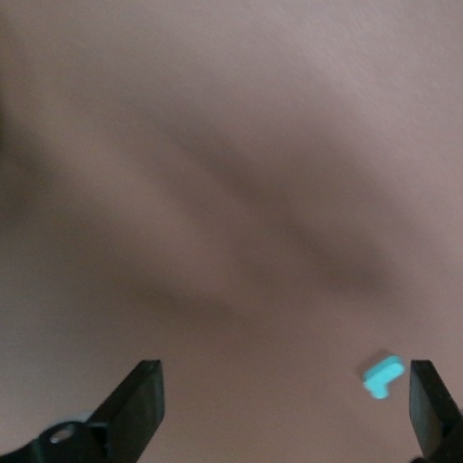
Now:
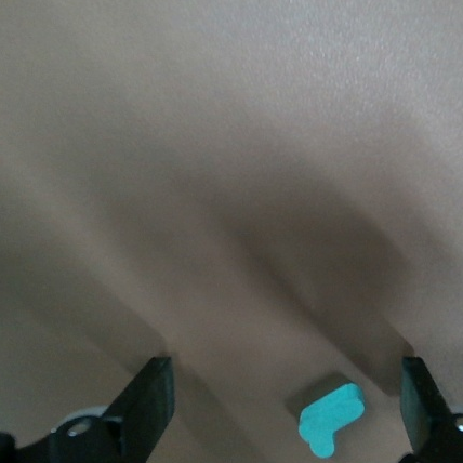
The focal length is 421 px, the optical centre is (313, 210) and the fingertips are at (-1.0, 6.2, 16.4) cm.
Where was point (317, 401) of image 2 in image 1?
[372, 367]
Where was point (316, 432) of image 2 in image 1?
[374, 383]
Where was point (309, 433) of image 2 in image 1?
[370, 384]
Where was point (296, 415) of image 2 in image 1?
[361, 376]
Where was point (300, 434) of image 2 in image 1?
[363, 385]
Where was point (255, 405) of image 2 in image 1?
[336, 371]
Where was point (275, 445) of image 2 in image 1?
[348, 393]
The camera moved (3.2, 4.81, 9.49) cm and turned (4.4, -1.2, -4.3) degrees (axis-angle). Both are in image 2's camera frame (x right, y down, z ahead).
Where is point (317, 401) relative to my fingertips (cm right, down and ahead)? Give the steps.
In image 1: (372, 367)
Lens distortion: small
Without the rotation = (372, 367) rotated by (-4.4, 1.2, 4.3) degrees = (369, 410)
Shift in x = 369 − 317 = 52 px
Pixels from centre = 369 − 313 = 56 px
Depth = (focal length × move right − pixels from centre × move ahead) ÷ shift = (421 × 3.2 − 56 × 9.49) ÷ 52 = (1347.2 − 531.44) ÷ 52 = 815.76 ÷ 52 = 15.7 cm
Right of the camera = (x − centre x) × depth ÷ focal length = (317 − 313) × 15.7 ÷ 421 = 0.1 cm
Down from the camera = (y − centre y) × depth ÷ focal length = (401 − 210) × 15.7 ÷ 421 = 7.1 cm
From the fingertips = (right, down, depth) − fingertips = (0.1, 7.1, 15.7) − (-1.0, 6.2, 16.4) = (1.1, 0.9, -0.7) cm
Would the fingertips close on that exact spot? yes
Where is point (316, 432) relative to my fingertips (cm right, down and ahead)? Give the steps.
In image 1: (374, 383)
Lens distortion: small
Without the rotation = (374, 383) rotated by (-4.4, 1.2, 4.3) degrees = (370, 427)
Shift in x = 370 − 316 = 54 px
Pixels from centre = 370 − 313 = 57 px
Depth = (focal length × move right − pixels from centre × move ahead) ÷ shift = (421 × 3.2 − 57 × 9.49) ÷ 54 = (1347.2 − 540.93) ÷ 54 = 806.27 ÷ 54 = 14.9 cm
Right of the camera = (x − centre x) × depth ÷ focal length = (316 − 313) × 14.9 ÷ 421 = 0.1 cm
Down from the camera = (y − centre y) × depth ÷ focal length = (432 − 210) × 14.9 ÷ 421 = 7.9 cm
From the fingertips = (right, down, depth) − fingertips = (0.1, 7.9, 14.9) − (-1.0, 6.2, 16.4) = (1.1, 1.7, -1.5) cm
Would the fingertips close on that exact spot? maybe
